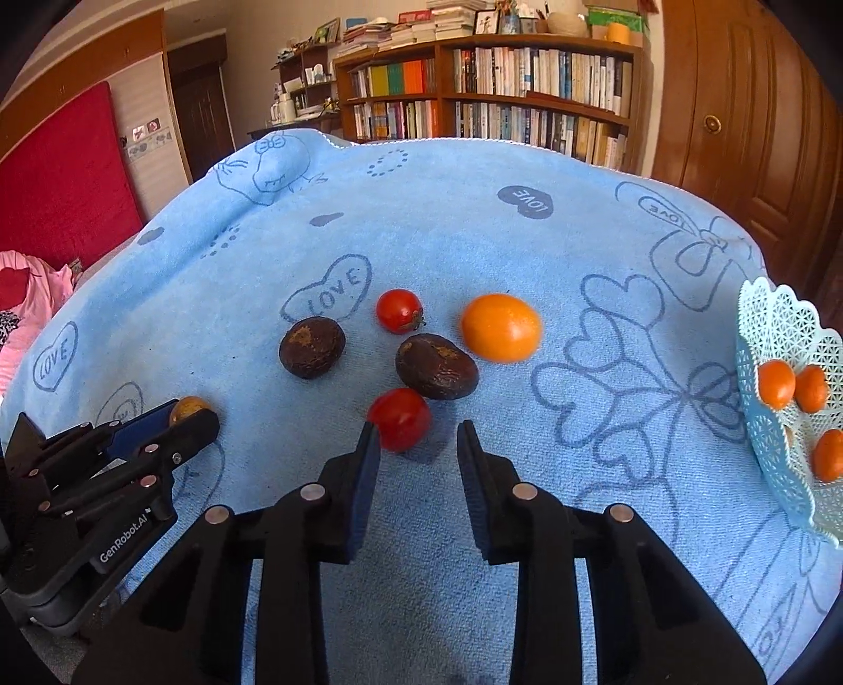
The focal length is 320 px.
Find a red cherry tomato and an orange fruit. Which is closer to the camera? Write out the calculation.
Red cherry tomato: pixel (399, 419), depth ≈ 13.4 cm
Orange fruit: pixel (502, 328), depth ≈ 15.9 cm
Comparison: 13.4 < 15.9
Closer to the camera: red cherry tomato
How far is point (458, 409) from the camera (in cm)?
15.8
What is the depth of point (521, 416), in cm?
15.3
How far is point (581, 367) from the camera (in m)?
0.168
